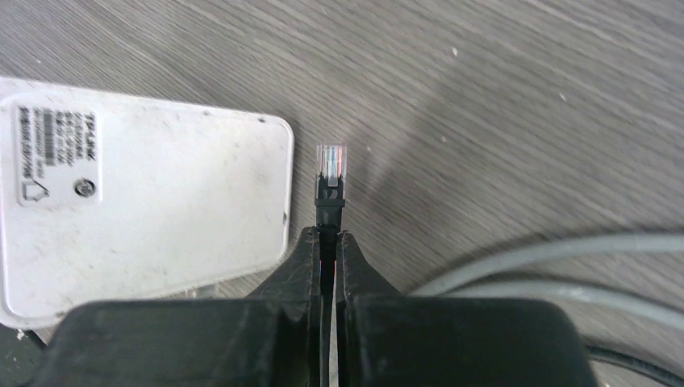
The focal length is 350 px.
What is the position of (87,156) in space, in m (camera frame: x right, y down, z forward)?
(-0.074, -0.012, 0.102)

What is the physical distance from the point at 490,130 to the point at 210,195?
0.11m

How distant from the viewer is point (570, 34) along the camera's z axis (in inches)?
5.03

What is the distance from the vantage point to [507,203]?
5.57 inches

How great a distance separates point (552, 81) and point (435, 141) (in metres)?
0.05

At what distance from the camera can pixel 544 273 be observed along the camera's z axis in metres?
0.14

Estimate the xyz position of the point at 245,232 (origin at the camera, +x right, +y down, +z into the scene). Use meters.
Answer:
(-0.039, 0.015, 0.149)

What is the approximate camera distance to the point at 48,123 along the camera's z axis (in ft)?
0.31

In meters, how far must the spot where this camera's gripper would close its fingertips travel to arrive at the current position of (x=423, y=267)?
0.04

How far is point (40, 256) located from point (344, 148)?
10.0 centimetres

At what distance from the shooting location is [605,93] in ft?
0.41

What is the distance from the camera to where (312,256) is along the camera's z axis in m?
0.11

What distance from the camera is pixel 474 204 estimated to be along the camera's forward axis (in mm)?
146

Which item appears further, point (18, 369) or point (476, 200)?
point (18, 369)

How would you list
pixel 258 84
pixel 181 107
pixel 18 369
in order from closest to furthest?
pixel 181 107, pixel 258 84, pixel 18 369

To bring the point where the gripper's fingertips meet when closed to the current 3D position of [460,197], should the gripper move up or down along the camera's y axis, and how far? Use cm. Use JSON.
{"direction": "up", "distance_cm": 1.8}

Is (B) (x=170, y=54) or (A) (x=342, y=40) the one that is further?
(B) (x=170, y=54)

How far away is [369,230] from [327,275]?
0.197 feet

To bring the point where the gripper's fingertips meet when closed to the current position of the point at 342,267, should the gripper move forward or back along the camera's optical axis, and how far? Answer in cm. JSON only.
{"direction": "back", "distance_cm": 4.9}

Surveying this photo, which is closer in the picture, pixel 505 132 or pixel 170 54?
pixel 505 132

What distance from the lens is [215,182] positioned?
0.439ft

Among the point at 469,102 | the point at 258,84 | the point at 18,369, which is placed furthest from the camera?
the point at 18,369

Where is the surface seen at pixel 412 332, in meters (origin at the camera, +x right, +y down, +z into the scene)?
(0.007, 0.013, 0.032)

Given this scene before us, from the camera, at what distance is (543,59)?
0.431 ft

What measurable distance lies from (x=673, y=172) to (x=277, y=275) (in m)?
0.14

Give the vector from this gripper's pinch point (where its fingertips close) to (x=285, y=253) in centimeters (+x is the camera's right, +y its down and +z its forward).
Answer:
(-2.3, 1.0, 2.7)
